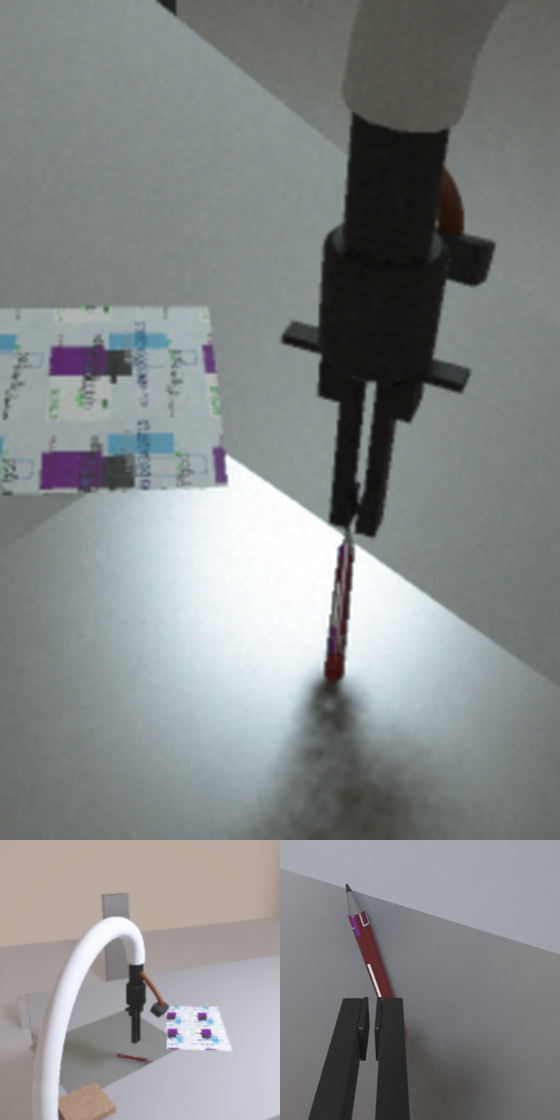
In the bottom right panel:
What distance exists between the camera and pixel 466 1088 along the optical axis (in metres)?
0.267

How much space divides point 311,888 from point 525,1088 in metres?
0.235

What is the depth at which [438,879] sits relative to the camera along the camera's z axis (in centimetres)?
18.9

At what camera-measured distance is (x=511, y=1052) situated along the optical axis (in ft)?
0.839

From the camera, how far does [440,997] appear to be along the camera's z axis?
0.739 feet

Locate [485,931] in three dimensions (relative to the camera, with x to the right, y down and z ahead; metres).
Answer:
(0.043, -0.032, 0.208)

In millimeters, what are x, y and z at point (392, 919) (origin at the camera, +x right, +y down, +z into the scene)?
(-17, -39, 196)

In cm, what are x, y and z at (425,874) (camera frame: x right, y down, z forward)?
(0.3, -6.4, 18.7)

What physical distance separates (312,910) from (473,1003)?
0.428 feet

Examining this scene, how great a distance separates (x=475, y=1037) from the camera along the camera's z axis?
245mm

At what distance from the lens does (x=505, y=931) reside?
0.689 feet

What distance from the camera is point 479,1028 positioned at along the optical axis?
241mm

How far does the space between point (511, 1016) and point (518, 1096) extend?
0.085 m

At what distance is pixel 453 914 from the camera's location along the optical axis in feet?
0.657

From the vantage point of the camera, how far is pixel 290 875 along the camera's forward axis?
0.577 feet

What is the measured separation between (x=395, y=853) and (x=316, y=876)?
4.9cm
